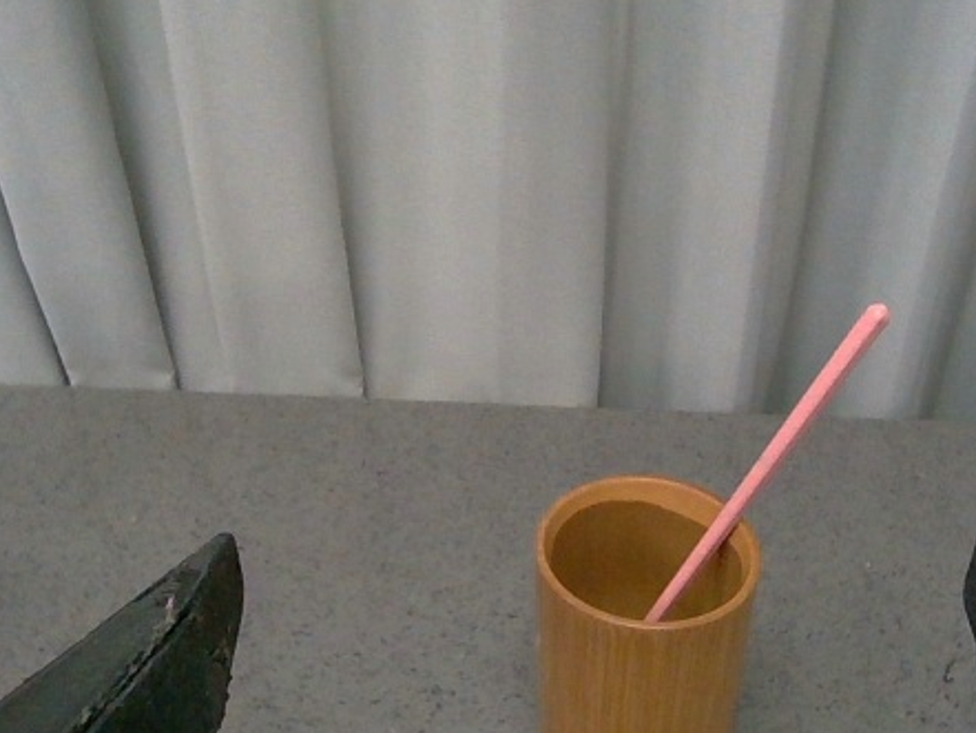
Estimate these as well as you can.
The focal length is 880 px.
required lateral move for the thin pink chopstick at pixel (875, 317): right
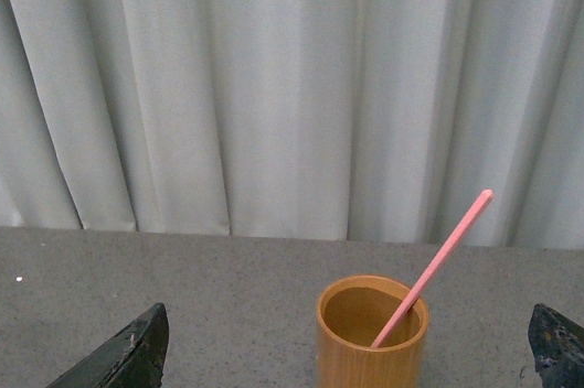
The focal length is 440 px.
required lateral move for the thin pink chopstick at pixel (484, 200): right
